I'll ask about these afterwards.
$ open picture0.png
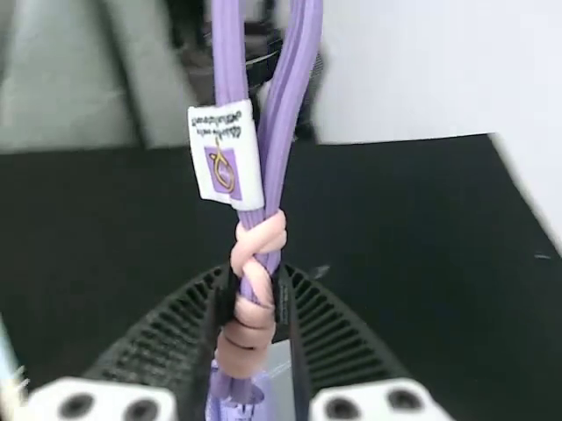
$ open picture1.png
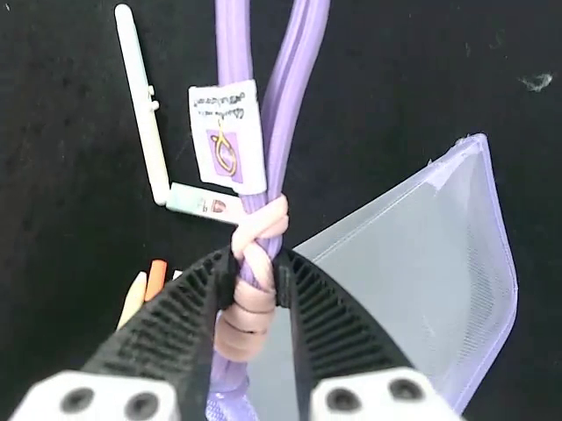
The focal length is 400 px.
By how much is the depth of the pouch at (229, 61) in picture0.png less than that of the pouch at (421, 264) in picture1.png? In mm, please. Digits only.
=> 158
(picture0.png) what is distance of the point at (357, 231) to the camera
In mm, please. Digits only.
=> 429
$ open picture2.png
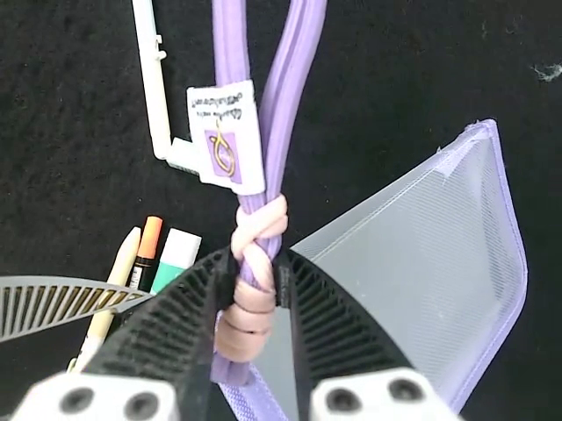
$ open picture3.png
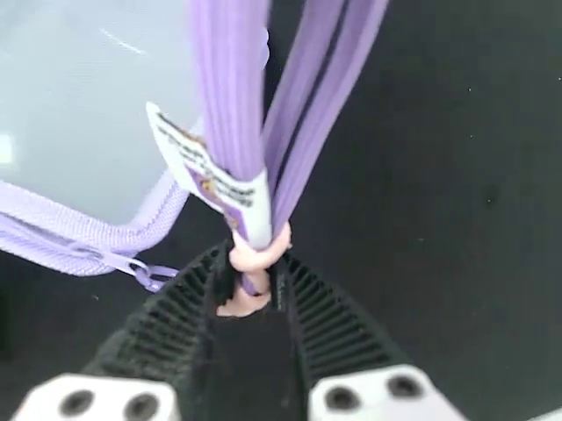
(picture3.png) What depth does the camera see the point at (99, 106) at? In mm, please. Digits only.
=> 258
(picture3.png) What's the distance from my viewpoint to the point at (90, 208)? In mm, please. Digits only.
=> 252
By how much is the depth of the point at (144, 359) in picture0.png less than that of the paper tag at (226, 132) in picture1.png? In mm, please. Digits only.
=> 21
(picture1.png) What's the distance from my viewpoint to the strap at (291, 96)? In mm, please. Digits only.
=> 110
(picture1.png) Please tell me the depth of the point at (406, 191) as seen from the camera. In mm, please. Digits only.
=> 274
